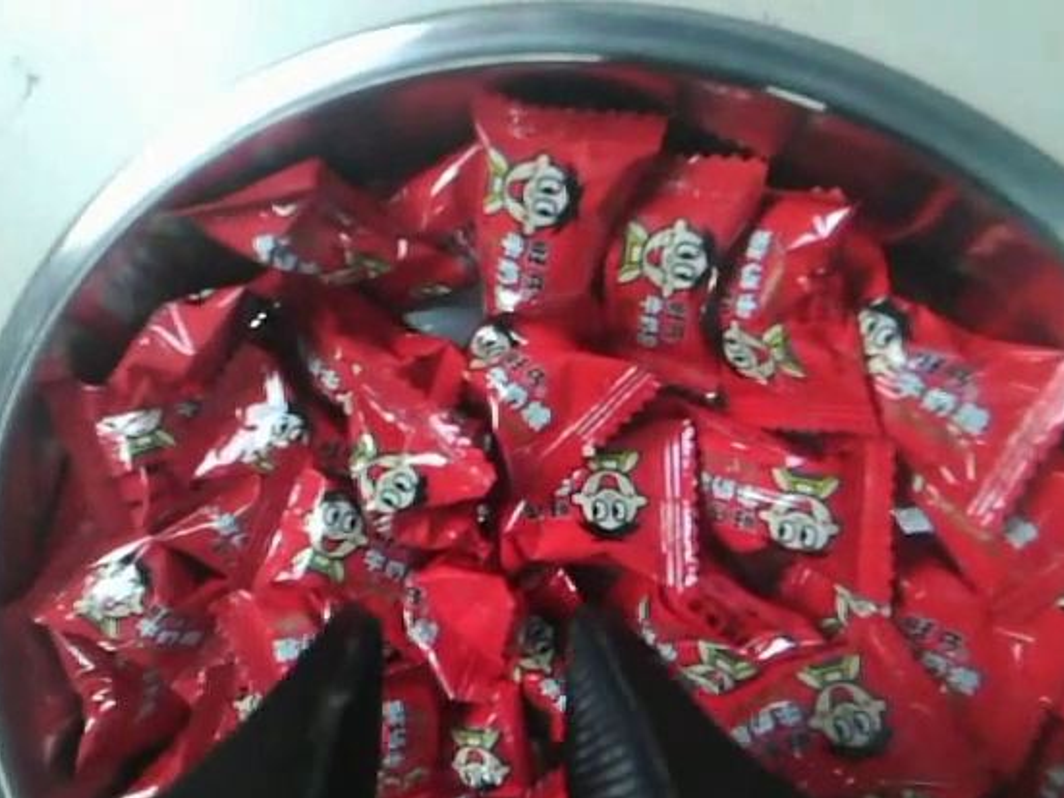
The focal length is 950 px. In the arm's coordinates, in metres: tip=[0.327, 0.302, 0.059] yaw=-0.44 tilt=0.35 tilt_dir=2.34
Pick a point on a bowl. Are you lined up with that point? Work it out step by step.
Bowl: at (991, 230)
Where the gripper would land: (569, 534)
Error right in the image ≈ 0.059 m
Error up in the image ≈ 0.055 m
Image right, in the arm's axes = (cos(yaw), sin(yaw)) = (cos(-0.44), sin(-0.44)) = (0.905, -0.426)
Image up, in the arm's axes = (-sin(yaw), cos(yaw)) = (0.426, 0.905)
Move = error right × image right + error up × image up = 0.059 × (0.905, -0.426) + 0.055 × (0.426, 0.905) = (0.077, 0.025) m
New position = tip + move = (0.327, 0.302) + (0.077, 0.025) = (0.404, 0.327) m
Distance to move = √(0.077² + 0.025²) = 0.081 m
Lined up (within 0.02 m)? 0.081 ≥ 0.02, so no
